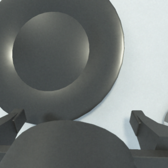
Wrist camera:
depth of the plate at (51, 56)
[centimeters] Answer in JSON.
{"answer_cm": 17.5}
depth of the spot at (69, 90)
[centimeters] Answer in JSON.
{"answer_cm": 16.5}
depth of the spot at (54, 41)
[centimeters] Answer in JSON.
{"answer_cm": 17.5}
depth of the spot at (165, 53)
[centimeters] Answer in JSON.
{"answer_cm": 16.0}
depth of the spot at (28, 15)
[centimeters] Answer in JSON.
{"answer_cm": 18.2}
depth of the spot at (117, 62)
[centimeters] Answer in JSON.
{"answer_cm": 15.0}
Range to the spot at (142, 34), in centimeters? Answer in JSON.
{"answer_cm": 16.5}
